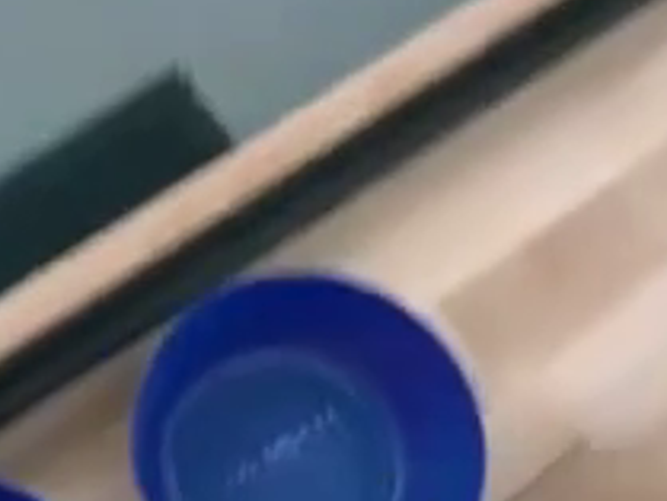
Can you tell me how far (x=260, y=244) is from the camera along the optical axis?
40.3cm

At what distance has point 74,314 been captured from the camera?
37.0 cm

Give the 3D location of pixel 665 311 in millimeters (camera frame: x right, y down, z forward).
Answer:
(126, 26, 444)

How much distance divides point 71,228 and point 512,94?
369 millimetres

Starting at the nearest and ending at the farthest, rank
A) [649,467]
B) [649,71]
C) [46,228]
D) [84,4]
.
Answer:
[649,467], [649,71], [46,228], [84,4]

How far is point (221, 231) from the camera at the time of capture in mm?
398

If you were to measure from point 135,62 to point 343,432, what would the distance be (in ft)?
3.297

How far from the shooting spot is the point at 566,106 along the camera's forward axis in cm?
46.8

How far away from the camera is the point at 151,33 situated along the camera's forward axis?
1.336m

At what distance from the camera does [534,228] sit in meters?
0.444

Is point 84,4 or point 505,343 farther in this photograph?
point 84,4

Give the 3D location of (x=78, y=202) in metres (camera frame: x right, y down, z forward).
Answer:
(-0.183, -0.036, 0.737)

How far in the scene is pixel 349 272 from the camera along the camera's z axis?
1.368ft

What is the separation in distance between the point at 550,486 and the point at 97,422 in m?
0.171

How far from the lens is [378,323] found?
0.389m

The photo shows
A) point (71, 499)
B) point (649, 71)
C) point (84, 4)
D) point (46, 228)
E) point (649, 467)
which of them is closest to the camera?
point (71, 499)

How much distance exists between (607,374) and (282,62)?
99.6cm

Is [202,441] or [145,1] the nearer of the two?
[202,441]

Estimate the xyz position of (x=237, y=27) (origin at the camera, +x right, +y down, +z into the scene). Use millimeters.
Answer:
(-127, -283, 1370)

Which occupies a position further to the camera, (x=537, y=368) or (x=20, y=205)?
(x=20, y=205)

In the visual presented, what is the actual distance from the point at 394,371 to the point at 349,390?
0.060 ft

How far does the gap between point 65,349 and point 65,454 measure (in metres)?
0.039

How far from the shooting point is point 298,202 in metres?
0.409
